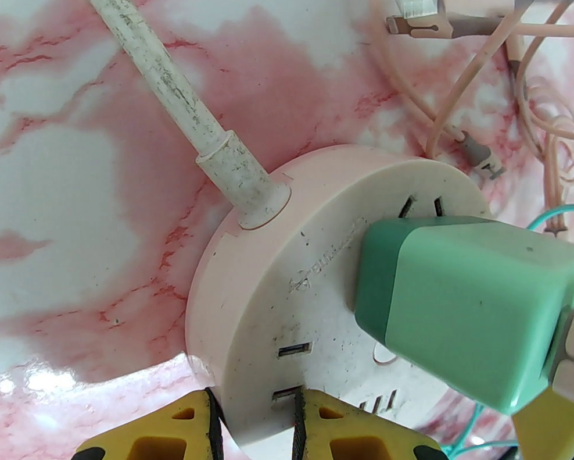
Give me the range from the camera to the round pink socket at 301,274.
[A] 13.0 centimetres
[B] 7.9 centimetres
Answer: [B]
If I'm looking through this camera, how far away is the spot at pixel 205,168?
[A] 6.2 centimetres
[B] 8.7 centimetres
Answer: [B]
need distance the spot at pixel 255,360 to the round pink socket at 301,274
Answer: 2.0 centimetres
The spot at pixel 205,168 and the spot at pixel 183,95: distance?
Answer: 1.7 centimetres
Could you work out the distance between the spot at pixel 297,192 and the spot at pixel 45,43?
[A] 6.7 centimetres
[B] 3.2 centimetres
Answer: [A]
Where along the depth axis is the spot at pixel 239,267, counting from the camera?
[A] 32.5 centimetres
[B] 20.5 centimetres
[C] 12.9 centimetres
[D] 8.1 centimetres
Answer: [D]
